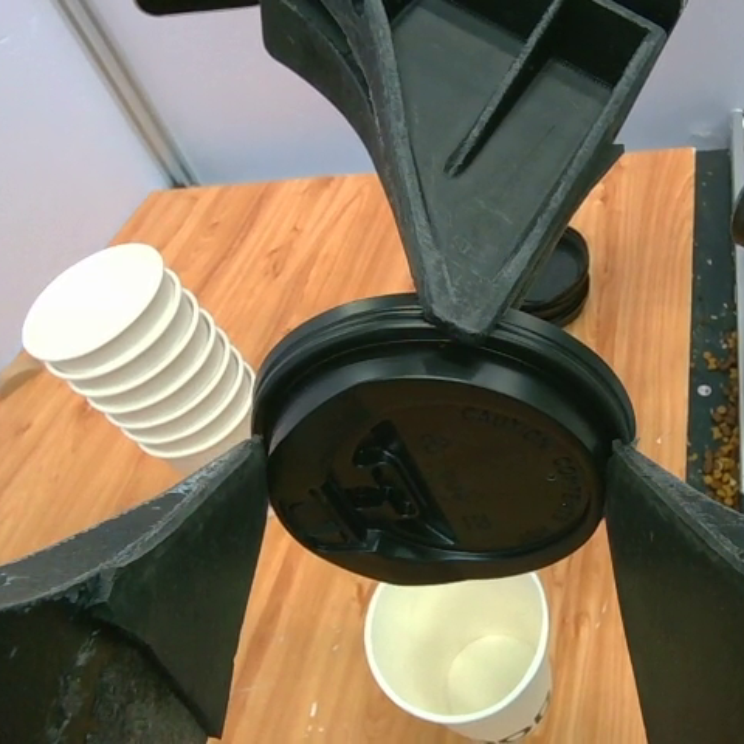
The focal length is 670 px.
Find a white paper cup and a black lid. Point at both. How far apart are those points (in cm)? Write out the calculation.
White paper cup: pixel (124, 406), depth ≈ 39.1 cm
Black lid: pixel (439, 440), depth ≈ 13.9 cm
Offset in the image plane ≈ 18.6 cm
Depth offset = 39.1 − 13.9 = 25.2 cm
Straight-line distance = √(offset in the image plane² + depth offset²) = √(18.6² + 25.2²) = 31.3 cm
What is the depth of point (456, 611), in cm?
37.0
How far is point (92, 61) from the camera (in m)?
0.820
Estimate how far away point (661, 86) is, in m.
0.704
